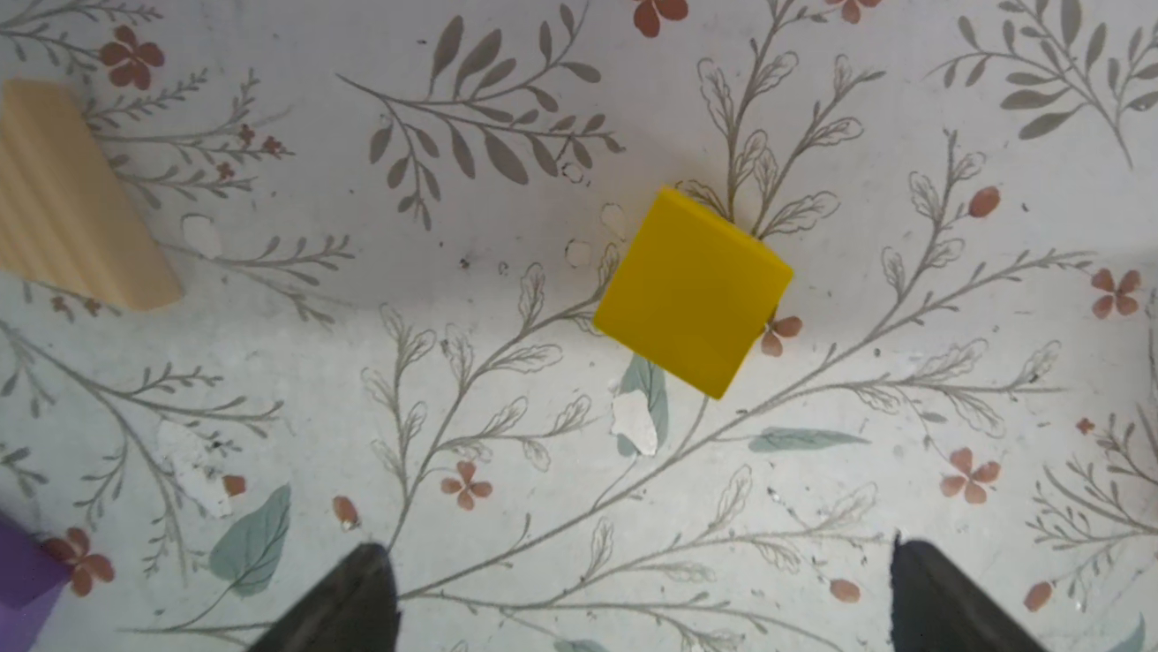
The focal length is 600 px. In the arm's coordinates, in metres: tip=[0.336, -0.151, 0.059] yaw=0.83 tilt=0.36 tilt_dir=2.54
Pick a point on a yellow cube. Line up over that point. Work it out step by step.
Yellow cube: pixel (696, 285)
Spot straight below the gripper: (658, 426)
Error right in the image ~ 0.009 m
Error up in the image ~ 0.039 m
Image right, in the arm's axes = (cos(yaw), sin(yaw)) = (cos(0.83), sin(0.83)) = (0.675, 0.738)
Image up, in the arm's axes = (-sin(yaw), cos(yaw)) = (-0.738, 0.675)
Move = error right * image right + error up * image up = 0.009 * (0.675, 0.738) + 0.039 * (-0.738, 0.675) = (-0.023, 0.033) m
Target = tip + move = (0.336, -0.151) + (-0.023, 0.033) = (0.313, -0.118) m
Length of the move = sqrt((-0.023)**2 + 0.033**2) = 0.040 m
Lined up before moving (within 0.02 m)? 0.040 >= 0.02, so no
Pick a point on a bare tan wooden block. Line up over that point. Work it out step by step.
Bare tan wooden block: pixel (67, 234)
Spot straight below the gripper: (658, 426)
Error right in the image ~ -0.134 m
Error up in the image ~ 0.047 m
Image right, in the arm's axes = (cos(yaw), sin(yaw)) = (cos(0.83), sin(0.83)) = (0.675, 0.738)
Image up, in the arm's axes = (-sin(yaw), cos(yaw)) = (-0.738, 0.675)
Move = error right * image right + error up * image up = -0.134 * (0.675, 0.738) + 0.047 * (-0.738, 0.675) = (-0.125, -0.067) m
Target = tip + move = (0.336, -0.151) + (-0.125, -0.067) = (0.211, -0.218) m
Length of the move = sqrt((-0.125)**2 + (-0.067)**2) = 0.142 m
Lined up before moving (within 0.02 m)? 0.142 >= 0.02, so no
